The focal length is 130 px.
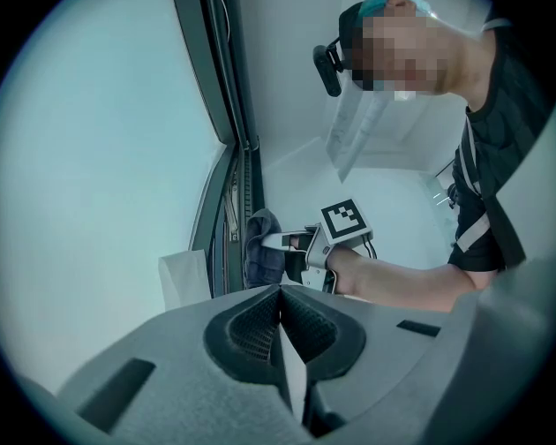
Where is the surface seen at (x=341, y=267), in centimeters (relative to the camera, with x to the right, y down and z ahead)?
(8.7, 6.1, 16.8)

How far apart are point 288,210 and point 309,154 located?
9.56 inches

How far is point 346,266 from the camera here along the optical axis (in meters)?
0.166

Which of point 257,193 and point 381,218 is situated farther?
point 381,218

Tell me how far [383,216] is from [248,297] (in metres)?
1.735

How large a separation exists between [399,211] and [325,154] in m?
1.586

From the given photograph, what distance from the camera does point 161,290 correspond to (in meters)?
0.165

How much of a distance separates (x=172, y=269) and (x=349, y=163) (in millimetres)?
1325

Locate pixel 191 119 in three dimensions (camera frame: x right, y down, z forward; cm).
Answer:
(-20.0, -23.6, 22.8)

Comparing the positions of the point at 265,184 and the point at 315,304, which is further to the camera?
the point at 265,184

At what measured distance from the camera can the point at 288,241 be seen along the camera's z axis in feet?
0.716

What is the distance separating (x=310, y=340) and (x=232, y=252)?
0.253 metres

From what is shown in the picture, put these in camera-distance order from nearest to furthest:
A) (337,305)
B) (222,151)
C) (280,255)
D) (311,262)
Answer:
1. (337,305)
2. (311,262)
3. (280,255)
4. (222,151)

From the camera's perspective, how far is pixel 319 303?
0.244ft

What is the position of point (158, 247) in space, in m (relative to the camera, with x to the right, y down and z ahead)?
(-0.201, 0.043, 0.179)

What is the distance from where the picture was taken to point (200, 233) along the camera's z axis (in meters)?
0.273

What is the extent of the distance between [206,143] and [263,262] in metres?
0.348

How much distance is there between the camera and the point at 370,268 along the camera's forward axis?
0.155 m

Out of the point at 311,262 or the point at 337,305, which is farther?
the point at 311,262

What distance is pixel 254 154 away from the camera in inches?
16.13

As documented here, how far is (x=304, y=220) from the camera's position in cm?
35.2

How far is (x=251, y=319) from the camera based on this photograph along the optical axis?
71 mm

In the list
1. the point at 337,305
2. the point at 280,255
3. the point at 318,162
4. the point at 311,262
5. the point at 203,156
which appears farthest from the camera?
the point at 318,162
